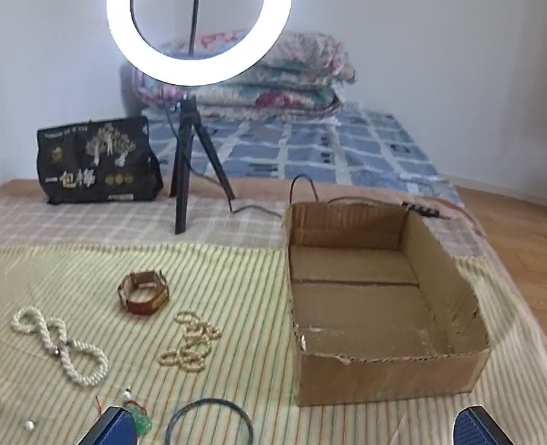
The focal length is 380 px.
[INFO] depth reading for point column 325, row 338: 33.9 cm
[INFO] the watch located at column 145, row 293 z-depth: 40.6 cm
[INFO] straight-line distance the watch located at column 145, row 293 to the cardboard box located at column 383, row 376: 27.6 cm
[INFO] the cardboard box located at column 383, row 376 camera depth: 25.1 cm
